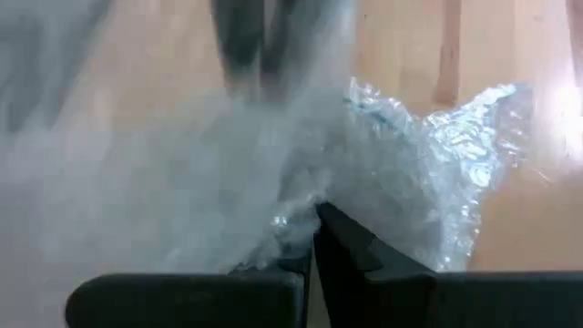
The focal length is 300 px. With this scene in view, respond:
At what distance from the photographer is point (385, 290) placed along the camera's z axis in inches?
1.81

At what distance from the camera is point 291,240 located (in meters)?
0.07

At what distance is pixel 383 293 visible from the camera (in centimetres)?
4.6

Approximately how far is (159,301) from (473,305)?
3.7 centimetres

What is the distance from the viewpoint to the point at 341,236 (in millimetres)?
74

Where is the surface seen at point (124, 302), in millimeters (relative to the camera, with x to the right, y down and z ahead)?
(-19, 16, 34)

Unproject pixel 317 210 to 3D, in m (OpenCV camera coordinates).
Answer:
(0.008, 0.014, 0.092)

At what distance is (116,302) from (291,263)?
34 millimetres

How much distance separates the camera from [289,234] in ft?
0.25

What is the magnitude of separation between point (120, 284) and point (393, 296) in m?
0.04

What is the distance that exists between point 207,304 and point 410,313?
0.085 feet

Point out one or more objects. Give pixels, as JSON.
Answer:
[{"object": "wrap", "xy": [410, 173]}]

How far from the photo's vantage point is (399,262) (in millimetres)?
62

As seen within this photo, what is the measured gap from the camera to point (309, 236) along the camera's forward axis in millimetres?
78

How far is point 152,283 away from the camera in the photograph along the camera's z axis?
0.112ft
